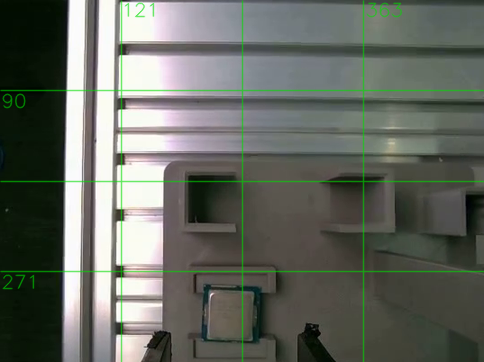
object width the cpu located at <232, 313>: 3.8 cm
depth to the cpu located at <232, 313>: 23.1 cm
